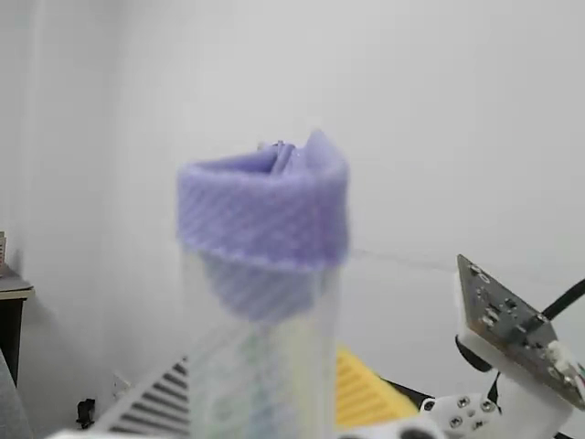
The surface at (452,233) lies at a distance from the surface at (108,219) of about 140 centimetres.
In this photo, of the surface at (452,27) and the surface at (59,255), the one closer to the camera is the surface at (452,27).
The surface at (110,257) sits 166 centimetres from the camera.
The camera sees the surface at (108,219) at a depth of 169 centimetres.
